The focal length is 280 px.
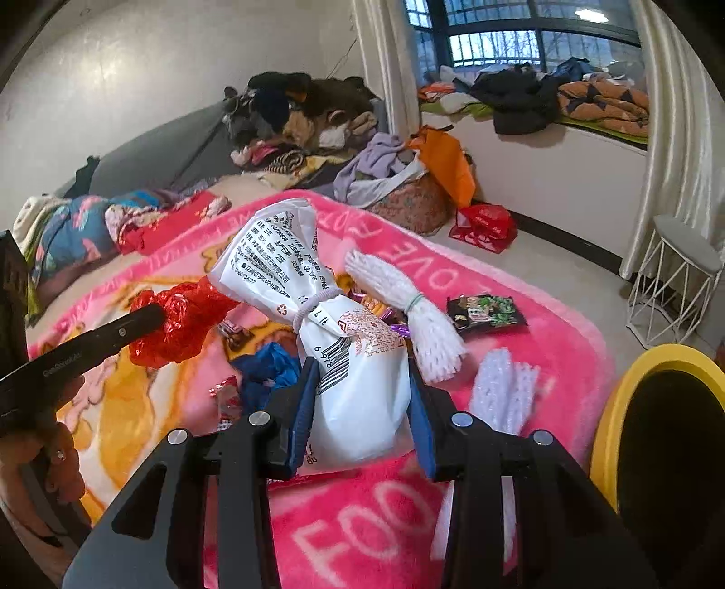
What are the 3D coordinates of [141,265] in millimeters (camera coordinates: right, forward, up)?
(-587, 571, 85)

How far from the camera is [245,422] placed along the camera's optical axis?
74mm

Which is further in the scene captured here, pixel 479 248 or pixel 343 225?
pixel 479 248

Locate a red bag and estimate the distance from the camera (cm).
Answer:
(485, 226), 127.8 cm

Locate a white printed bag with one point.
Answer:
(354,362)

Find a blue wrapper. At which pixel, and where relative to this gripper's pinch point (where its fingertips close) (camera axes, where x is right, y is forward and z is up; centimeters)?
(268, 367), offset (-7.8, 8.9, -2.2)

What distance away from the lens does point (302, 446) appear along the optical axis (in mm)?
76

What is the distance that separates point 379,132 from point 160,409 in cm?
183.3

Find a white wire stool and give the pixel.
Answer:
(680,281)

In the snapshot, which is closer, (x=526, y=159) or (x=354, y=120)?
(x=526, y=159)

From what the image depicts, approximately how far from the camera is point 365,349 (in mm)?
102

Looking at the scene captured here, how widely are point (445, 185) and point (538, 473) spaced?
4.846ft

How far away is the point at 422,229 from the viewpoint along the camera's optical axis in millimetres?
1432

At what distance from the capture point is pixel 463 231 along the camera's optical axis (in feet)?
4.501

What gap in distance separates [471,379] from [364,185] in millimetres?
1285

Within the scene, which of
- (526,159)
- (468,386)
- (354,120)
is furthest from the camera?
(354,120)

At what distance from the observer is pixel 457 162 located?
4.188 ft

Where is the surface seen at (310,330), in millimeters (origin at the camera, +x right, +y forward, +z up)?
(-23, 124, -15)

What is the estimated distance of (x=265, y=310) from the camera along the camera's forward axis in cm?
13.8

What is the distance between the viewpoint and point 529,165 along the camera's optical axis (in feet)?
3.674

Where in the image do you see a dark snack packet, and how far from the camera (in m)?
(487, 312), 0.255 m

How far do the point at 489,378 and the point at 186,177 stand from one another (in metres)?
2.137

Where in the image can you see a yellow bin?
[607, 430]
